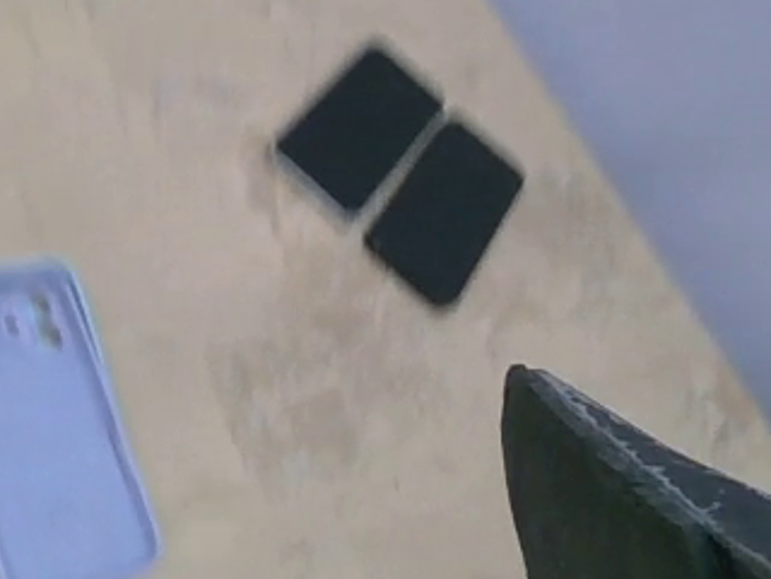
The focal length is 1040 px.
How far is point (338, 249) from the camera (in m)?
0.617
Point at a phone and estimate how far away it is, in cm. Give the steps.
Pixel: (374, 109)
Opposite edges: (321, 93), (398, 162)
Size in pixels = √((398 - 321)² + (162 - 93)²) = 103 px
Physical size ≈ 6.6 cm
Depth = focal length · physical size / size in pixels = 1040 · 6.6 / 103 = 66.6 cm
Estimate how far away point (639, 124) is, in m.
0.779
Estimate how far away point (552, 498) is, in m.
0.125
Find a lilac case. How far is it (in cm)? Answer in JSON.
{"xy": [13, 343], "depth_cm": 48.8}
